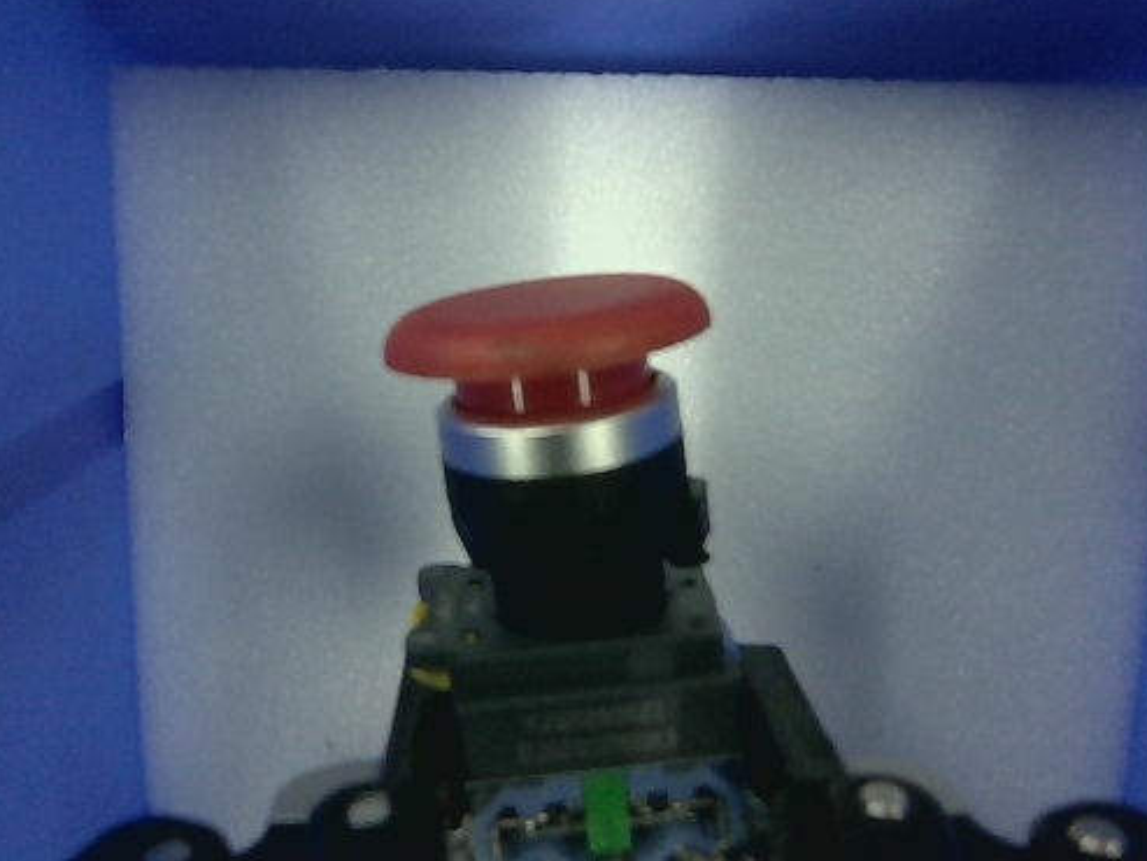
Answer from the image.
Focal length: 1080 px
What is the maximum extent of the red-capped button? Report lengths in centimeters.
3.9 cm
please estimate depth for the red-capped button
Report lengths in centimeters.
12.9 cm
